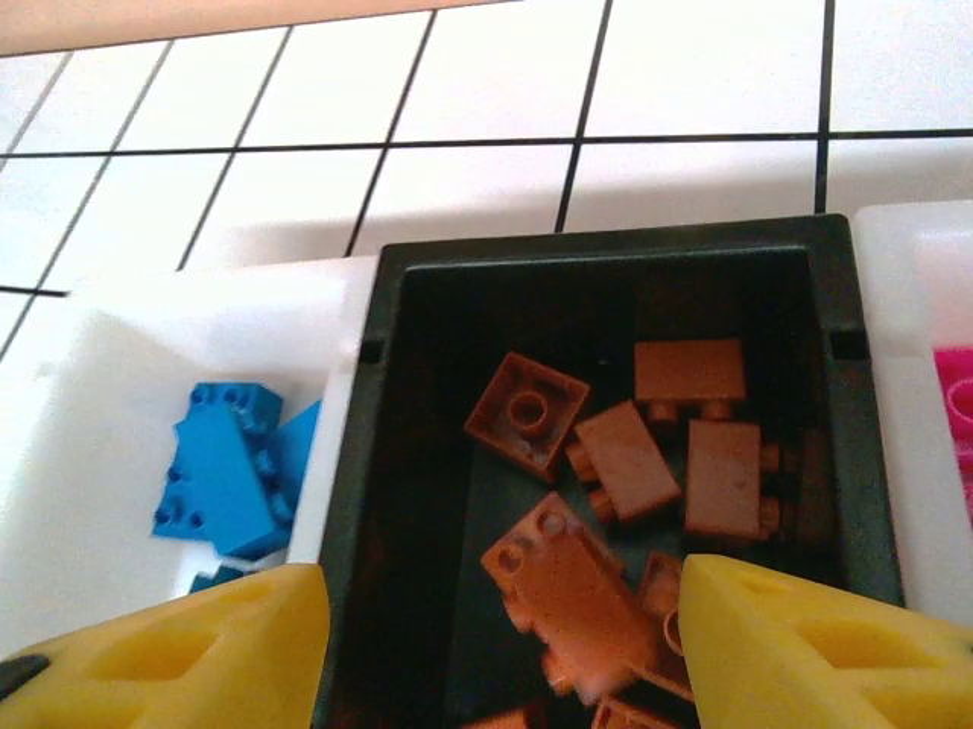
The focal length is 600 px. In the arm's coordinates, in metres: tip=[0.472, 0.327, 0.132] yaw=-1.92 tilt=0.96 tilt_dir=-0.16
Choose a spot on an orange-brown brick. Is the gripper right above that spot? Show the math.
Orange-brown brick: pixel (570, 583)
Going straight down, the gripper lands at: (580, 626)
Gap right in the image: about -0.002 m
Gap up in the image: about 0.012 m
Image right, in the arm's axes = (cos(yaw), sin(yaw)) = (cos(-1.92), sin(-1.92)) = (-0.342, -0.940)
Image up, in the arm's axes = (-sin(yaw), cos(yaw)) = (0.940, -0.342)
Move = gap right * image right + gap up * image up = -0.002 * (-0.342, -0.940) + 0.012 * (0.940, -0.342) = (0.012, -0.002) m
Goal = tip + move = (0.472, 0.327) + (0.012, -0.002) = (0.484, 0.325) m
Length of the move = sqrt(0.012^2 + (-0.002)^2) = 0.012 m
Lined up (within 0.02 m)? 0.012 < 0.02, so yes
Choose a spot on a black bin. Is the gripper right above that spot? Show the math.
Black bin: pixel (608, 251)
Going straight down, the gripper lands at: (580, 626)
Gap right in the image: about 0.021 m
Gap up in the image: about 0.084 m
Image right, in the arm's axes = (cos(yaw), sin(yaw)) = (cos(-1.92), sin(-1.92)) = (-0.342, -0.940)
Image up, in the arm's axes = (-sin(yaw), cos(yaw)) = (0.940, -0.342)
Move = gap right * image right + gap up * image up = 0.021 * (-0.342, -0.940) + 0.084 * (0.940, -0.342) = (0.072, -0.048) m
Goal = tip + move = (0.472, 0.327) + (0.072, -0.048) = (0.544, 0.279) m
Length of the move = sqrt(0.072^2 + (-0.048)^2) = 0.087 m
Lined up (within 0.02 m)? 0.087 >= 0.02, so no
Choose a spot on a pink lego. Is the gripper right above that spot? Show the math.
Pink lego: pixel (958, 401)
Going straight down, the gripper lands at: (580, 626)
Gap right in the image: about 0.109 m
Gap up in the image: about 0.055 m
Image right, in the arm's axes = (cos(yaw), sin(yaw)) = (cos(-1.92), sin(-1.92)) = (-0.342, -0.940)
Image up, in the arm's axes = (-sin(yaw), cos(yaw)) = (0.940, -0.342)
Move = gap right * image right + gap up * image up = 0.109 * (-0.342, -0.940) + 0.055 * (0.940, -0.342) = (0.014, -0.121) m
Goal = tip + move = (0.472, 0.327) + (0.014, -0.121) = (0.486, 0.206) m
Length of the move = sqrt(0.014^2 + (-0.121)^2) = 0.122 m
Lined up (within 0.02 m)? 0.122 >= 0.02, so no
